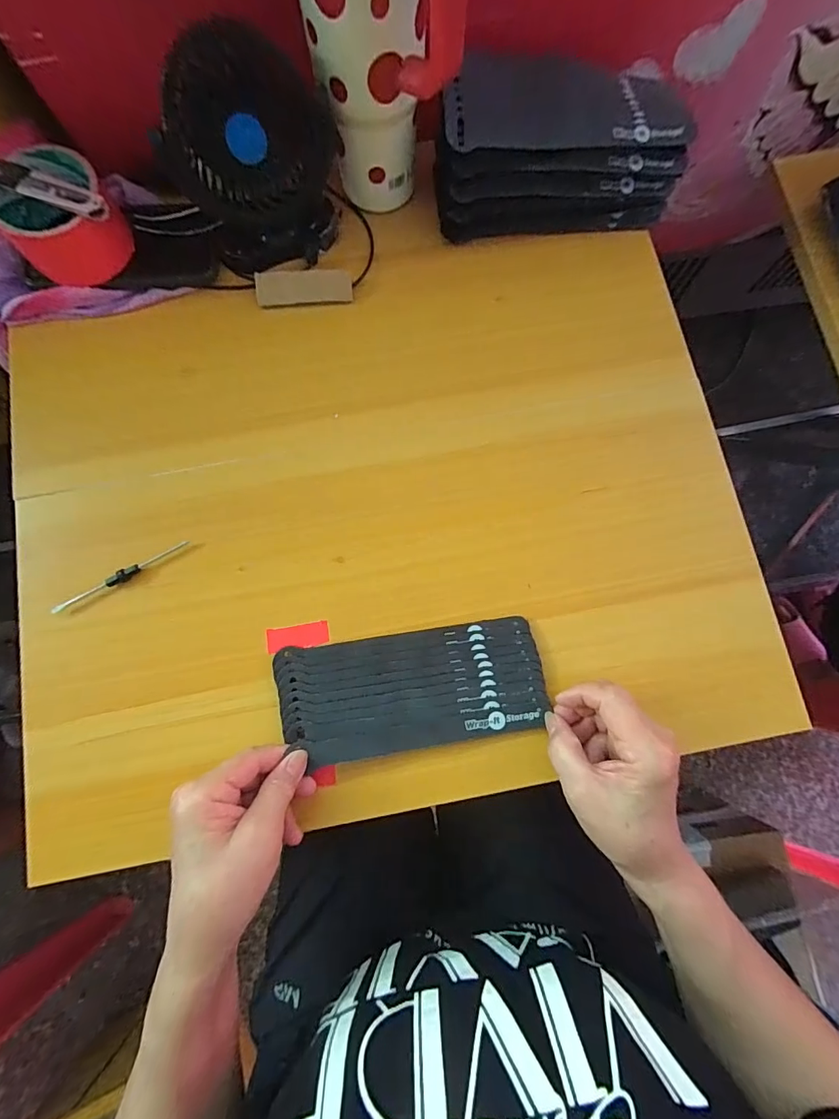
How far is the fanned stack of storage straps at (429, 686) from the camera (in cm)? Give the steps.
Opposite edges: (279, 714), (542, 663)
True span parallel to the image plane: about 20.3 cm
Span in the image = sqrt((542 - 279)^2 + (714 - 663)^2) = 268 px
Focal length: about 440 px
Distance from the camera = focal length * true span / span in the image = 440 * 20.3 / 268 = 33.3 cm
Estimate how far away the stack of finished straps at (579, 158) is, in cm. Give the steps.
Opposite edges: (435, 141), (692, 140)
True span parallel to the image plane: about 21.5 cm
Span in the image = sqrt((692 - 435)^2 + (141 - 140)^2) = 257 px
Distance from the camera = focal length * true span / span in the image = 440 * 21.5 / 257 = 36.8 cm
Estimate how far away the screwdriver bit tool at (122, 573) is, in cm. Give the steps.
Opposite edges: (51, 611), (192, 543)
True span parallel to the image plane: about 12.5 cm
Span in the image = sqrt((192 - 51)^2 + (611 - 543)^2) = 157 px
Distance from the camera = focal length * true span / span in the image = 440 * 12.5 / 157 = 35.0 cm
